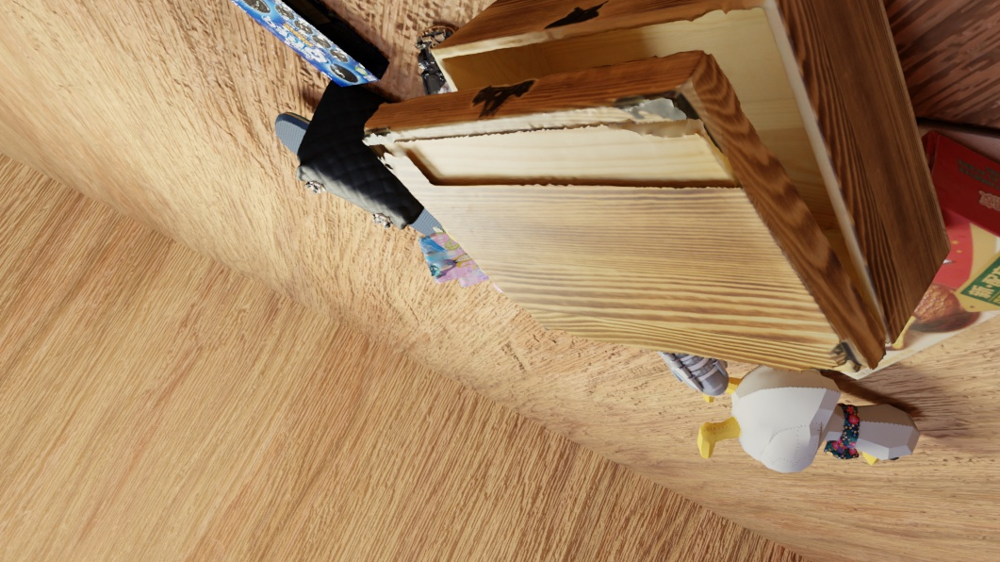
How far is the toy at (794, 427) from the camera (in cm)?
107.9
